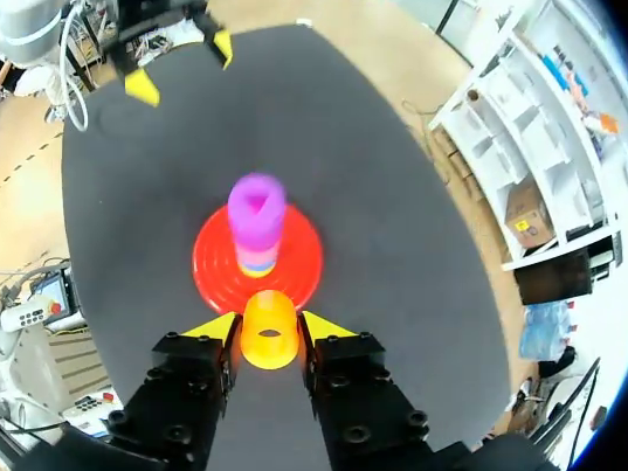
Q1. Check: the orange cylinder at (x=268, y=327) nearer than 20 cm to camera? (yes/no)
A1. Yes

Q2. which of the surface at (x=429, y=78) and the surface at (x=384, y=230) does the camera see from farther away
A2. The surface at (x=429, y=78)

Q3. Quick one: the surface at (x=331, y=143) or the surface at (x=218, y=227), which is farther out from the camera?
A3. The surface at (x=331, y=143)

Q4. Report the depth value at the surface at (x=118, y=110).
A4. Approximately 32.9 cm

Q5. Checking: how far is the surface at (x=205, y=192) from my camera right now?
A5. Approximately 33.4 cm

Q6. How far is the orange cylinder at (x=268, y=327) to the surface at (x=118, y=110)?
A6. Approximately 52.0 cm

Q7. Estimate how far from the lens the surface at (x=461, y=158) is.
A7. Approximately 142.1 cm

